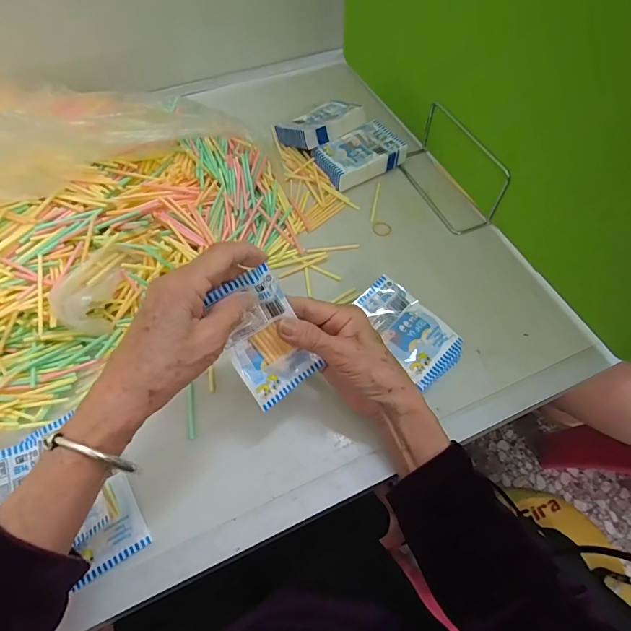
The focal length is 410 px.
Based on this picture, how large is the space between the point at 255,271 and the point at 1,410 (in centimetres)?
27.1

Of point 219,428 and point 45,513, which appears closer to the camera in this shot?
point 45,513

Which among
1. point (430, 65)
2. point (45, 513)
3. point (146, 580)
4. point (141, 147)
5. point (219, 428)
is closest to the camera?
point (45, 513)

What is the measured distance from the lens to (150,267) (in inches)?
16.68

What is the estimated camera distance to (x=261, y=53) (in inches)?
25.59

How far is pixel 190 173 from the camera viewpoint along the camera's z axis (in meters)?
0.470

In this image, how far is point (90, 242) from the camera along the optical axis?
1.330 ft

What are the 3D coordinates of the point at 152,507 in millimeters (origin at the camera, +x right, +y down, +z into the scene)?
(-133, 157, 339)

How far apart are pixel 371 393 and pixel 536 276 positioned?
26.2 centimetres

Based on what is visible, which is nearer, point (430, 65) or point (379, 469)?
point (379, 469)

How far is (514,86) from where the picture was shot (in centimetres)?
40.5

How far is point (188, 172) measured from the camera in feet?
1.541

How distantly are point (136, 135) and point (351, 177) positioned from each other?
0.248m

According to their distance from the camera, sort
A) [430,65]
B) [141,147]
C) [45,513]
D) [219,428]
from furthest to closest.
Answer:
[430,65]
[141,147]
[219,428]
[45,513]

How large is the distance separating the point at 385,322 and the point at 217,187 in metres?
0.253

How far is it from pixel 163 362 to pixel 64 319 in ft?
0.631

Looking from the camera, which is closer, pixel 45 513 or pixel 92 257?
pixel 45 513

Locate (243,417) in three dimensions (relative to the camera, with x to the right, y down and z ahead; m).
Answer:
(-0.066, 0.094, 0.383)

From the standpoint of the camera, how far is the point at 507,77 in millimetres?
411

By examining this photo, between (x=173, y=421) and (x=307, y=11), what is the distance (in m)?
0.600

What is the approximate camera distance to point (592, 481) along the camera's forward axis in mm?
840

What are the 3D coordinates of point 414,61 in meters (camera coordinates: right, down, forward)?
(0.134, -0.343, 0.559)

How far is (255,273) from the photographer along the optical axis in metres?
0.309
